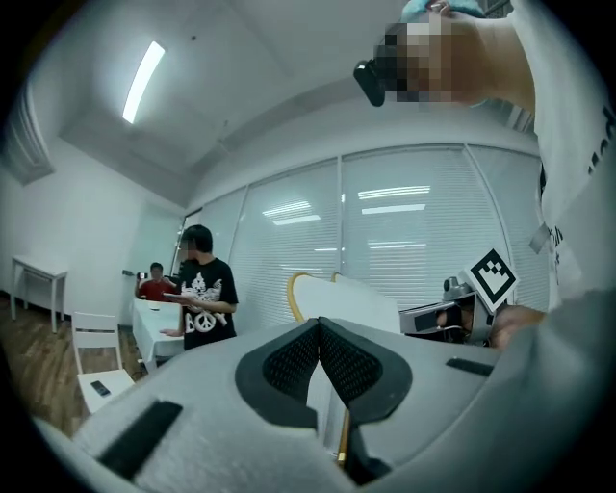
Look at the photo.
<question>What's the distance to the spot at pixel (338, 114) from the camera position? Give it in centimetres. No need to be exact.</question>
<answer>The depth is 134 centimetres.</answer>
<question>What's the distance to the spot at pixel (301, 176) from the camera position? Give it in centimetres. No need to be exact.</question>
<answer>The depth is 123 centimetres.</answer>
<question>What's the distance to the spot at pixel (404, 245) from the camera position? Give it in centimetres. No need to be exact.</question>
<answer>The depth is 75 centimetres.</answer>
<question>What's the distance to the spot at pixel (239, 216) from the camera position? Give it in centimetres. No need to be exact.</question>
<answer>The depth is 143 centimetres.</answer>
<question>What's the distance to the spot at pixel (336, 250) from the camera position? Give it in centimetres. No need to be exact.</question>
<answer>The depth is 90 centimetres.</answer>
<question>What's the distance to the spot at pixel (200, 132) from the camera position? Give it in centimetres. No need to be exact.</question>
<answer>The depth is 169 centimetres.</answer>
